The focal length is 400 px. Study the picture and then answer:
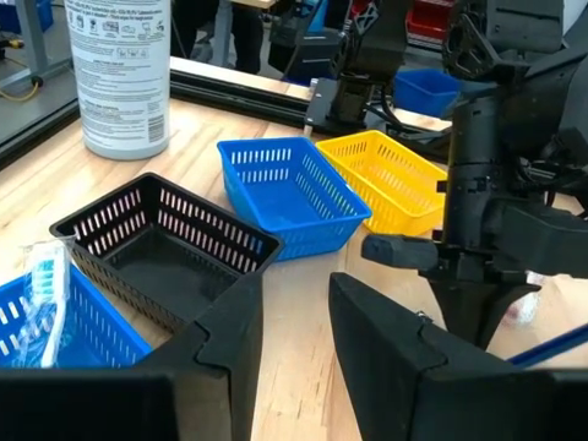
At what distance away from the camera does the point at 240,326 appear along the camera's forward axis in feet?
0.240

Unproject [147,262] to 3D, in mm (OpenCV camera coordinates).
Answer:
(-134, 39, 351)

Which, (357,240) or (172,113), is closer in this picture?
(357,240)

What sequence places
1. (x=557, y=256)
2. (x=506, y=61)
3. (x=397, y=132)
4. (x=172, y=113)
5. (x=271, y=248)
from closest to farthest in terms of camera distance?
(x=557, y=256)
(x=506, y=61)
(x=271, y=248)
(x=172, y=113)
(x=397, y=132)

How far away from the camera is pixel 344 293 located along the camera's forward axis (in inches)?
3.56

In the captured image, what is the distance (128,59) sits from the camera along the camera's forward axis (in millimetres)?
398

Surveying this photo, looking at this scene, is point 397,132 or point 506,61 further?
point 397,132

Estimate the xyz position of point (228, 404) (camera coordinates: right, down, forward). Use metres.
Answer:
(-0.010, 0.028, 0.059)

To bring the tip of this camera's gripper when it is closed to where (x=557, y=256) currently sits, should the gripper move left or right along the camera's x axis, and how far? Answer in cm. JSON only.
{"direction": "right", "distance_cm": 15.7}

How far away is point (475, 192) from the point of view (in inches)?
11.50

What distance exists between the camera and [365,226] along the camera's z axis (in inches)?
18.07

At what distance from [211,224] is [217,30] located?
2.088 m

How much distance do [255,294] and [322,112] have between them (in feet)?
1.864

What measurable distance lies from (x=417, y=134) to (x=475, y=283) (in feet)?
1.313

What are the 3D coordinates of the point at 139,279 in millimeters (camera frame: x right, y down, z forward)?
(-135, 52, 333)

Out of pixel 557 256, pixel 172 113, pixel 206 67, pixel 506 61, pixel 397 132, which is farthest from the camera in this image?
pixel 206 67

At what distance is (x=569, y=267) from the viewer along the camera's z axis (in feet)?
0.830

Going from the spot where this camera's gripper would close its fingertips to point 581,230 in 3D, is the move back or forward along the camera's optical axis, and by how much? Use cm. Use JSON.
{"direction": "forward", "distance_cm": 13.7}

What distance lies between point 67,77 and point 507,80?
113.73 inches

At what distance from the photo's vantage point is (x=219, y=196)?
0.451 m

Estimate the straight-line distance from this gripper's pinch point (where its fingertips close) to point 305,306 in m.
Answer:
0.249

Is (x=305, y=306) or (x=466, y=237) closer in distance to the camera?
(x=466, y=237)

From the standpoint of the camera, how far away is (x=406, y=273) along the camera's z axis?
41.3cm

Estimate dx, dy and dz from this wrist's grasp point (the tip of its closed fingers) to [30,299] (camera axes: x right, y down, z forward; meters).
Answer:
(-0.165, 0.029, 0.122)

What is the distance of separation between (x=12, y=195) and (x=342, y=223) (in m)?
0.334

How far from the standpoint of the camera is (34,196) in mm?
389

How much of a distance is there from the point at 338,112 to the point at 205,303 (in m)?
0.384
